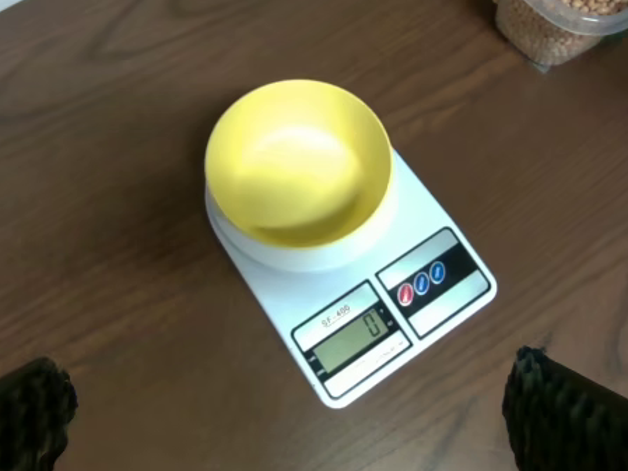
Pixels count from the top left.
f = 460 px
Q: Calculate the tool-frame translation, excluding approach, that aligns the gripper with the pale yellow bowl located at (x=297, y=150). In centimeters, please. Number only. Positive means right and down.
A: 0.5, 2.8
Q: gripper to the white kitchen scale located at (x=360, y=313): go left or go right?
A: right
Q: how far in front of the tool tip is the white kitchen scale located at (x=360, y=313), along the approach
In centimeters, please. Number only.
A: 18.8
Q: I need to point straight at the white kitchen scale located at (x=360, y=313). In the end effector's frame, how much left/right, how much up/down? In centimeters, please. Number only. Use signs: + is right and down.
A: 4.9, 12.6
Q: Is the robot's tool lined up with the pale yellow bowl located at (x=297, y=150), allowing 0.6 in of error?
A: no
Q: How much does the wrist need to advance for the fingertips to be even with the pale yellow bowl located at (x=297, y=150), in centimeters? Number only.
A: 25.5
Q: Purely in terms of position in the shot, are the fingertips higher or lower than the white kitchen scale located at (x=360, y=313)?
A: lower
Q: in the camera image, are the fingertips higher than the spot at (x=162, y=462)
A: yes
